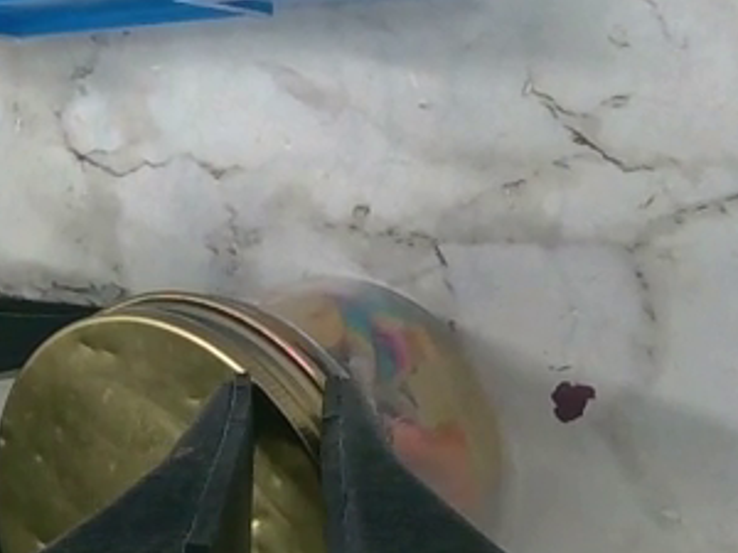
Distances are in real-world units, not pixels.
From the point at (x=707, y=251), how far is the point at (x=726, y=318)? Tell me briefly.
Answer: Just about 13 millimetres.
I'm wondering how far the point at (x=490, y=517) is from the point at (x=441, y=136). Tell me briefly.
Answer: About 82 millimetres, straight-line.
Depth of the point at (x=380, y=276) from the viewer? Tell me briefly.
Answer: Maybe 213 millimetres.
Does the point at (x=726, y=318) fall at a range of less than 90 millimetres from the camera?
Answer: Nope
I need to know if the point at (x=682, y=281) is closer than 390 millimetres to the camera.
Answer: Yep
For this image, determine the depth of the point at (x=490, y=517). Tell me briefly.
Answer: The camera is 207 millimetres from the point at (x=490, y=517).
